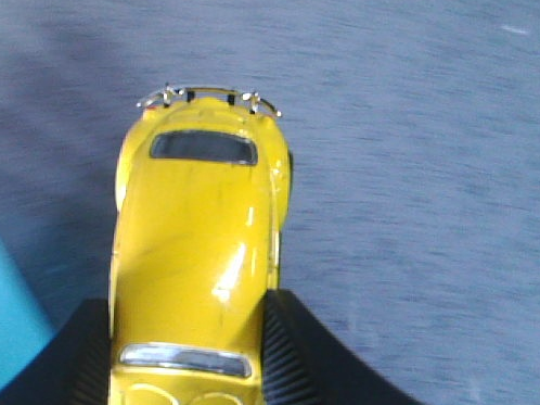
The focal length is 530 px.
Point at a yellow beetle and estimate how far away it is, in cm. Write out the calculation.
Position in the image: (203, 178)
Edges: (111, 279), (276, 287)
Size in the image = sqrt((276 - 111)^2 + (287 - 279)^2) = 165 px
Physical size ≈ 3.7 cm
Depth = focal length * physical size / size in the image = 530 * 3.7 / 165 = 11.9 cm
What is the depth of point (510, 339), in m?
0.27
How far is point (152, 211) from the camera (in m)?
0.12
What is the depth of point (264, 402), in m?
0.11
